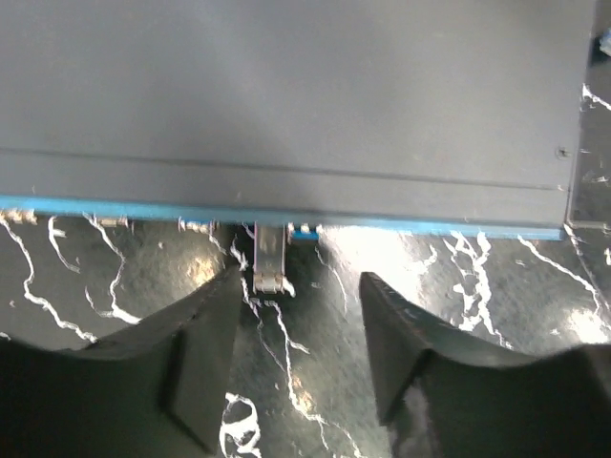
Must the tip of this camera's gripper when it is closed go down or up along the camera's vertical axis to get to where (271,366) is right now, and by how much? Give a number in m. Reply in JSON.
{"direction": "down", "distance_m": 0.050}

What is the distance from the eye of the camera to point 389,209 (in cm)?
14.4

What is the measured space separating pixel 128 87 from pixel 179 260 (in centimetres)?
8.3

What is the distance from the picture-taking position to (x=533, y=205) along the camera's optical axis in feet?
0.491

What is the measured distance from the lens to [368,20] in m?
0.136

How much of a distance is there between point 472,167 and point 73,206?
15.0 cm

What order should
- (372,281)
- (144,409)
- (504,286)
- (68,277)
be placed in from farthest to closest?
(504,286)
(68,277)
(372,281)
(144,409)

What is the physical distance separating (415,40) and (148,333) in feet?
0.437

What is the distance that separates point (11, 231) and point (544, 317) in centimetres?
27.6

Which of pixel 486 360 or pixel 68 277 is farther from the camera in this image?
pixel 68 277

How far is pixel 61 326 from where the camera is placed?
0.590ft

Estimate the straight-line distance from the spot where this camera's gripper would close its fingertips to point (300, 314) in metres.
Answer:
0.047

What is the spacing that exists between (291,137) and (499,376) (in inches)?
4.30

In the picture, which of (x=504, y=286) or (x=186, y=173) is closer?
(x=186, y=173)

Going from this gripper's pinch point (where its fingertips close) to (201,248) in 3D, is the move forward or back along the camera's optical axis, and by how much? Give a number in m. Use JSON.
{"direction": "forward", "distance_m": 0.033}

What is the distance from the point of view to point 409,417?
0.086 metres

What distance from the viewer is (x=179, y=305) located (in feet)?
0.332

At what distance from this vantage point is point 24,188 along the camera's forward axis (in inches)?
5.15

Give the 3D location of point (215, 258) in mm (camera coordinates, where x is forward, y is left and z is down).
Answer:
(183, 45, 13)

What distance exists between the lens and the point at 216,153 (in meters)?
0.136

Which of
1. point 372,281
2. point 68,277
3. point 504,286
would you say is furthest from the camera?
point 504,286

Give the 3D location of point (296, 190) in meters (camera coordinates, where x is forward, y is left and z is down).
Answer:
(0.140, 0.004, -0.016)

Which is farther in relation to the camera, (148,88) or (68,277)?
(68,277)

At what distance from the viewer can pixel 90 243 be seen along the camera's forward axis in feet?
0.579

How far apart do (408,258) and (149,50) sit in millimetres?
147

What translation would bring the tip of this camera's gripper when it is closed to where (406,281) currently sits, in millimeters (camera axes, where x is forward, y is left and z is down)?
(44, -54, 6)

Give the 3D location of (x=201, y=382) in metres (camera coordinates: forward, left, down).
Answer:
(0.093, 0.026, 0.038)
